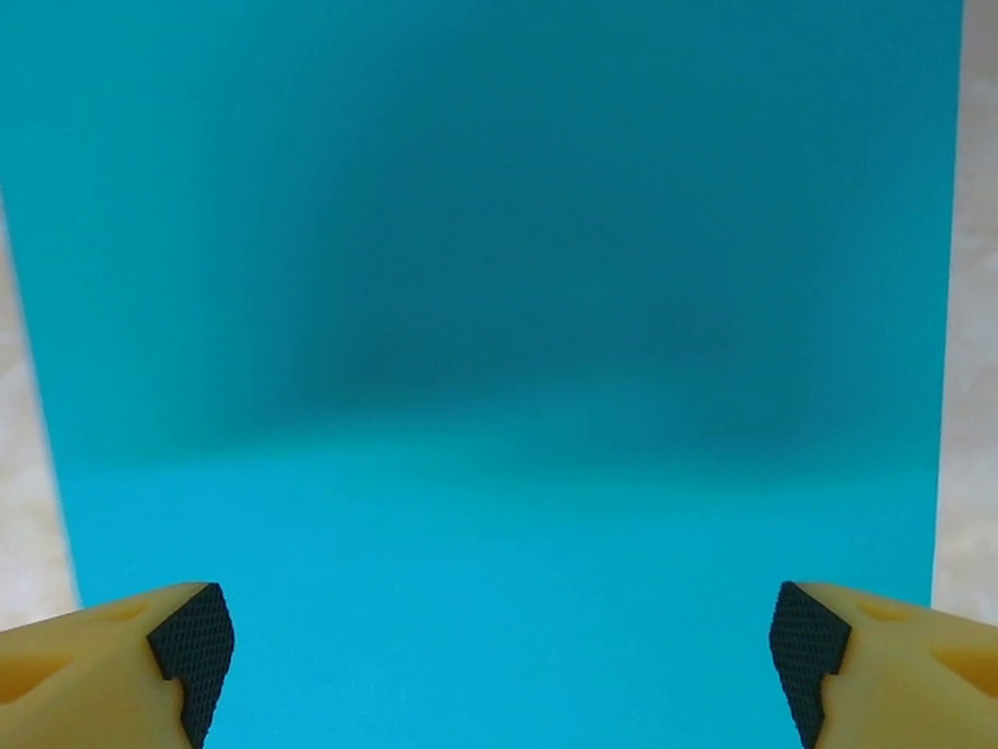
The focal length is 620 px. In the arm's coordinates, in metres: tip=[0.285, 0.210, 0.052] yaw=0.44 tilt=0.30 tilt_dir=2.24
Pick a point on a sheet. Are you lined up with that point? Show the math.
Sheet: at (499, 390)
Going straight down, the gripper lands at: (515, 510)
Error right in the image ≈ -0.004 m
Error up in the image ≈ 0.027 m
Image right, in the arm's axes = (cos(yaw), sin(yaw)) = (cos(0.44), sin(0.44)) = (0.905, 0.426)
Image up, in the arm's axes = (-sin(yaw), cos(yaw)) = (-0.426, 0.905)
Move = error right × image right + error up × image up = -0.004 × (0.905, 0.426) + 0.027 × (-0.426, 0.905) = (-0.015, 0.023) m
Target = tip + move = (0.285, 0.210) + (-0.015, 0.023) = (0.270, 0.233) m
Distance to move = √((-0.015)² + 0.023²) = 0.027 m
Lined up (within 0.02 m)? 0.027 ≥ 0.02, so no
